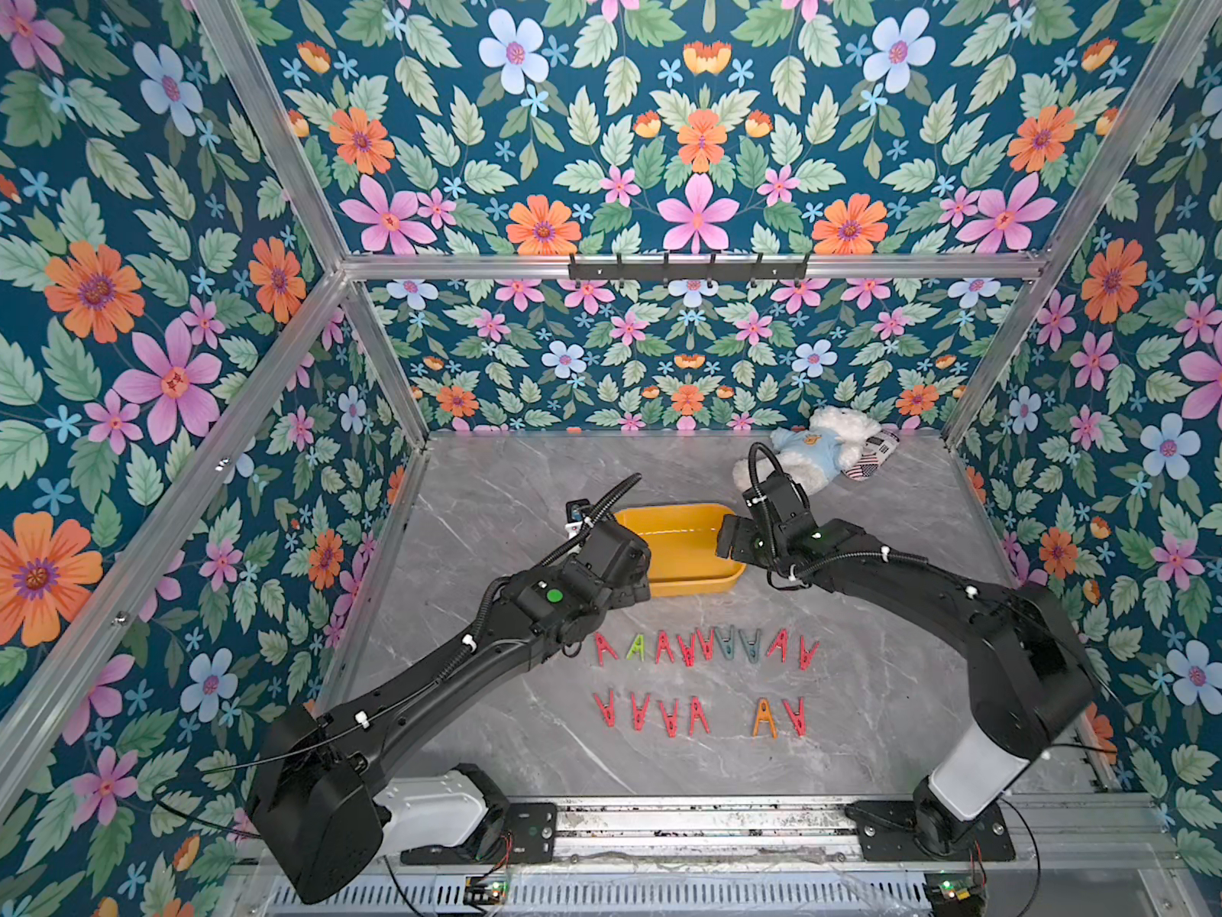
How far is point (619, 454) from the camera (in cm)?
121.5
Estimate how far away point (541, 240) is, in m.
0.929
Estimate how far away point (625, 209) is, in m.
0.890
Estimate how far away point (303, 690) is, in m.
0.887
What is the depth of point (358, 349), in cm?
104.5
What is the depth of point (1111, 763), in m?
0.846
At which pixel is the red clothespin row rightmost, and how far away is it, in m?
(806, 656), 0.901 m
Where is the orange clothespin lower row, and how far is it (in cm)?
(764, 713), 84.3 cm
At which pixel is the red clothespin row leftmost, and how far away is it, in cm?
(601, 643), 91.9 cm
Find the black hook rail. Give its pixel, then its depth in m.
(620, 271), 0.941 m
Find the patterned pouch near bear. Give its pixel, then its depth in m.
(877, 448), 1.155 m
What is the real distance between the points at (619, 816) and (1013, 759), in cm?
50.3
